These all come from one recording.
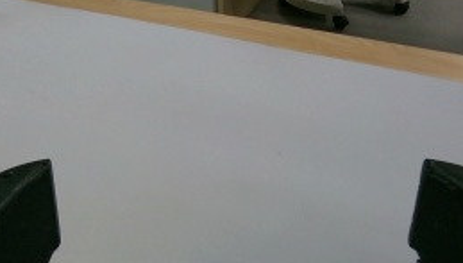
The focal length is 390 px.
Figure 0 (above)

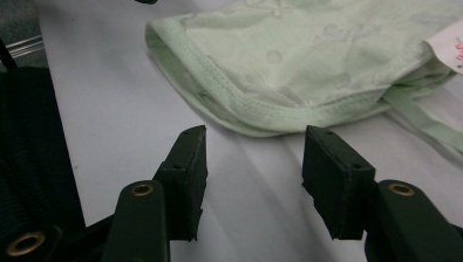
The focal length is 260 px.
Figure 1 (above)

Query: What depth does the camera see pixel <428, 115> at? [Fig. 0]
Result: The camera is 13 inches from pixel <428, 115>.
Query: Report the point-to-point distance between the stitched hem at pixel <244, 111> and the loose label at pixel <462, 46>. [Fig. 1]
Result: Around 3 inches.
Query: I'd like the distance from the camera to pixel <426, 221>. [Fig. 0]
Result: Pixel <426, 221> sits about 3 inches away.
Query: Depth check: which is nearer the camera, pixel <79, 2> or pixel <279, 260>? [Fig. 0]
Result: Pretty sure it's pixel <279, 260>.
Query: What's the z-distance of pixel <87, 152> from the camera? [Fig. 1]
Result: Close to 5 inches.
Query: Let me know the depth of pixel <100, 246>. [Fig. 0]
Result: That's 9 inches.
